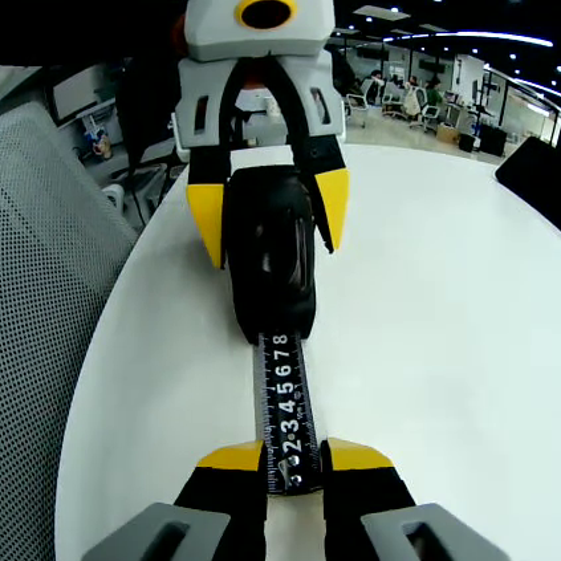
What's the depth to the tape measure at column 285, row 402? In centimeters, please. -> 13.0 cm
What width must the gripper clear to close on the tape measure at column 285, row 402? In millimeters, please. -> 24 mm
